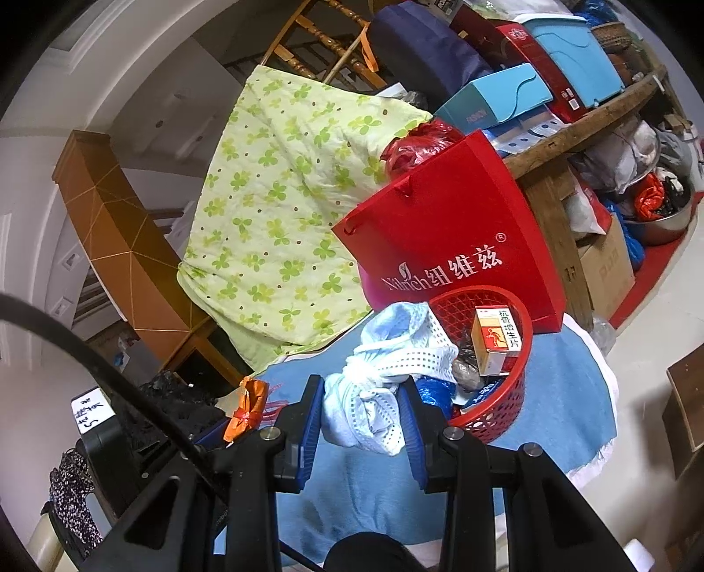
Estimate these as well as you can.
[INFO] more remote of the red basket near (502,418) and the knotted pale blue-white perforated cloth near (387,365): The red basket
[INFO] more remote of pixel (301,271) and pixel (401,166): Pixel (301,271)
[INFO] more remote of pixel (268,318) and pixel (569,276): Pixel (268,318)
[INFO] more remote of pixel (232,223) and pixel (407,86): Pixel (232,223)
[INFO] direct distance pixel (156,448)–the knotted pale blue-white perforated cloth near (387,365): 23 cm
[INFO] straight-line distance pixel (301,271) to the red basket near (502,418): 112 cm
